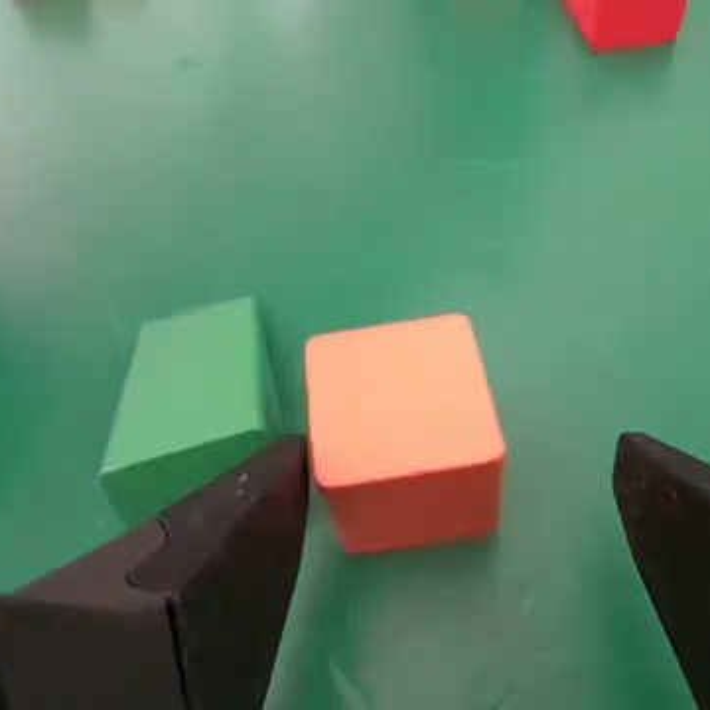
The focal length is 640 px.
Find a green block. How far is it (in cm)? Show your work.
Location: (186, 405)
Edges: (112, 429), (267, 390)
Apparent size = sqrt((267 - 112)^2 + (429 - 390)^2) = 160 px
True size ≈ 2.9 cm
Depth = focal length * true size / apparent size = 640 * 2.9 / 160 = 11.6 cm
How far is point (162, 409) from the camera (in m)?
0.12
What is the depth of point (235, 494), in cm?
8.1
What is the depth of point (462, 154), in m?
0.20
